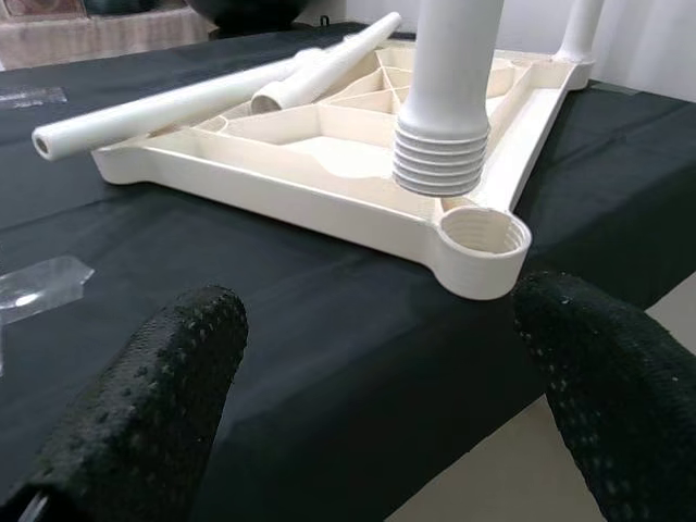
### Pick the nearer of the surface at column 655, row 19 and the round corner socket at pixel column 483, row 233.
The round corner socket at pixel column 483, row 233 is in front.

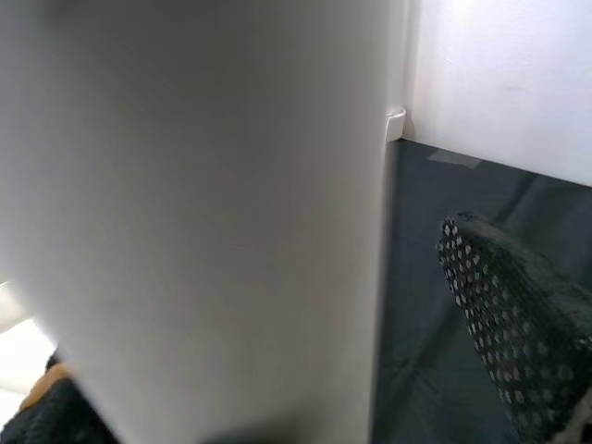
### Pick the nearer of the leg at pixel column 203, row 213 and the surface at column 507, row 30.
The leg at pixel column 203, row 213 is in front.

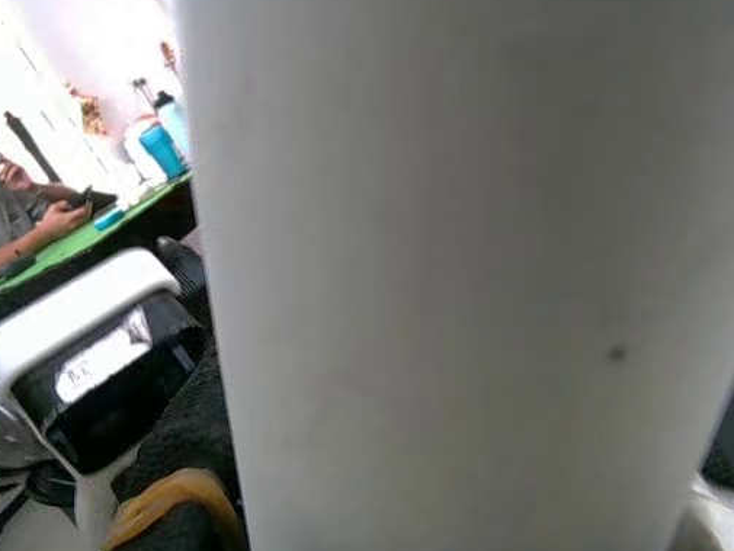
### Pick the nearer of the surface at column 105, row 390 and the surface at column 326, row 351.
The surface at column 326, row 351 is in front.

